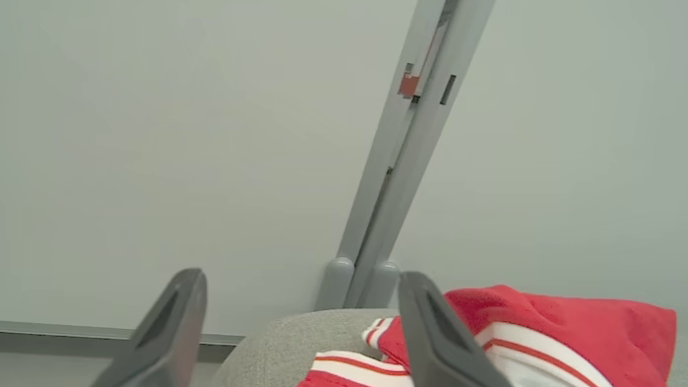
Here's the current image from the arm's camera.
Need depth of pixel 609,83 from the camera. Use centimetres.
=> 64.9 centimetres
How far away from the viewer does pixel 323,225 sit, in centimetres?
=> 64.3 centimetres
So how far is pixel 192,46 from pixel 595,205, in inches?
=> 23.3 inches
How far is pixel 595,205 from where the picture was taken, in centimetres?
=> 73.6 centimetres
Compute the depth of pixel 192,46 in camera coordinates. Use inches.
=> 19.9 inches
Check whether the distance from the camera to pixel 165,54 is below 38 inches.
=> Yes
